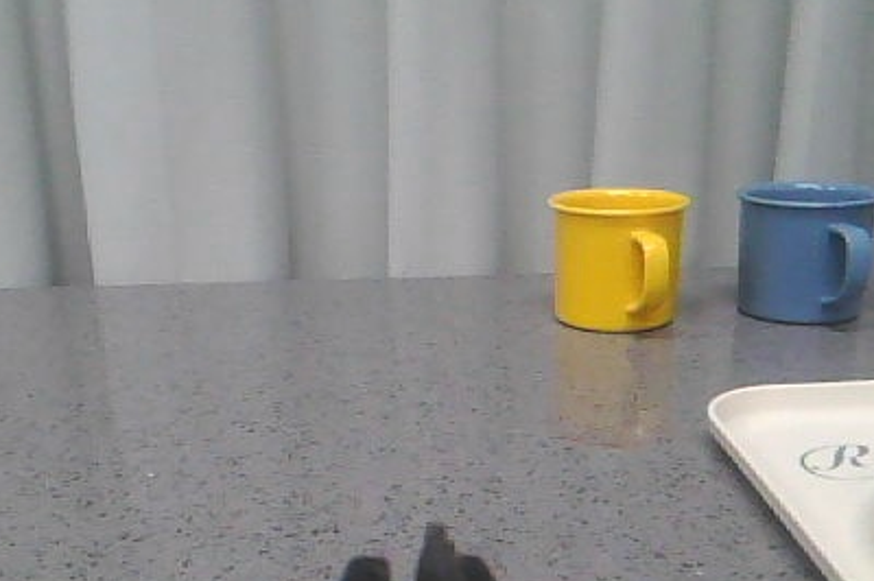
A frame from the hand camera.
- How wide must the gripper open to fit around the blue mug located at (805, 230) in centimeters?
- 7 centimeters
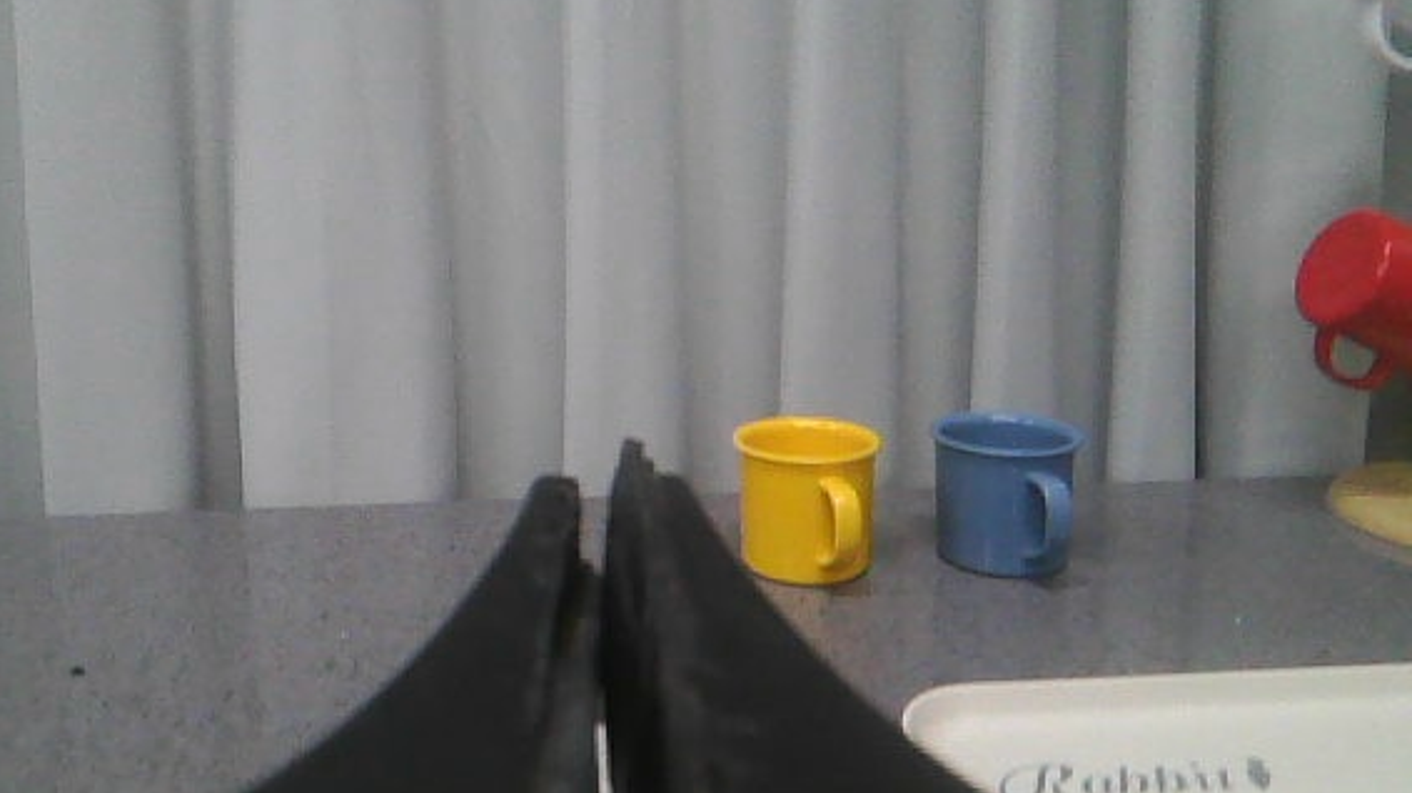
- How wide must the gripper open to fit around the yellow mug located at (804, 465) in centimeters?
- 7 centimeters
